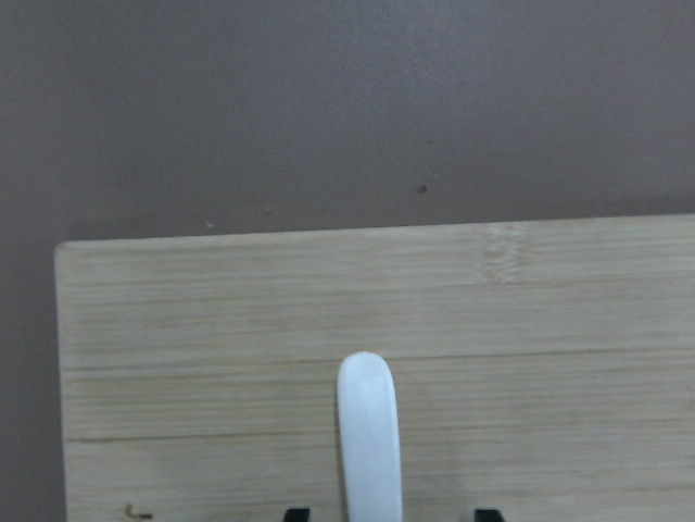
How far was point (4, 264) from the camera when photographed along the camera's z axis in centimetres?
17.9

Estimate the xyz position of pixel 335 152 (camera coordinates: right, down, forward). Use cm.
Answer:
(-0.5, -3.8, 17.7)

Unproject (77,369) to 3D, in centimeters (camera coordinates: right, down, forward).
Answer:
(-8.8, 3.5, 16.2)

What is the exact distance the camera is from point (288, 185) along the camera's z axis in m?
0.18

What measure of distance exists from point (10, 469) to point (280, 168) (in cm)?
14.5

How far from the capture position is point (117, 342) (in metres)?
0.16

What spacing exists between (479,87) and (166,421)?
0.505 ft

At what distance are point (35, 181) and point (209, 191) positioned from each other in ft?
0.20

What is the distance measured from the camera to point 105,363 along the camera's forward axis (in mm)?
162

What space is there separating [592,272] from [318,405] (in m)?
0.10

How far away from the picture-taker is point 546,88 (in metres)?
0.18

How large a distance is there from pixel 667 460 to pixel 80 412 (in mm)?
189

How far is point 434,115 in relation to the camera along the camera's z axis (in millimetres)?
176

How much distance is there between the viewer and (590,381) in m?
0.16

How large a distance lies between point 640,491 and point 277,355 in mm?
124

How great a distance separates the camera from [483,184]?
0.18 metres

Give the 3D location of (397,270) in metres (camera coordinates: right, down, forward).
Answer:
(0.016, 0.003, 0.161)

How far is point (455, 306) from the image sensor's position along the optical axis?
0.527 ft
